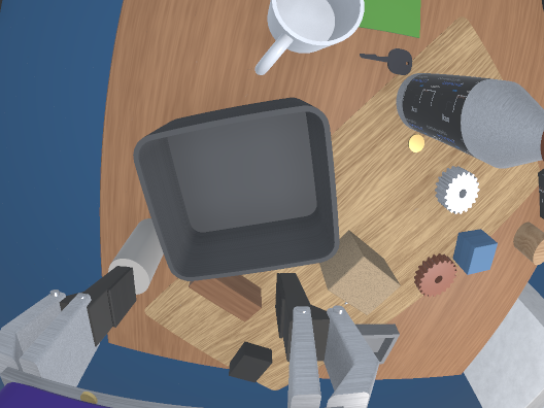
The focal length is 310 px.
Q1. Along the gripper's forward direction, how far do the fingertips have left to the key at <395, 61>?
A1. 5.1 inches

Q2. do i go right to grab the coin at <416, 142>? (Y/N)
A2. Y

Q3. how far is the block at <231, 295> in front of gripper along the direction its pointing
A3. 6.2 inches

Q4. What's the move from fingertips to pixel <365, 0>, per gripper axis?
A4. right 5.3 inches; up 8.9 inches; forward 4.6 inches

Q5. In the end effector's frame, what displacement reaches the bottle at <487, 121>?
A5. right 7.0 inches; up 3.9 inches; forward 0.2 inches

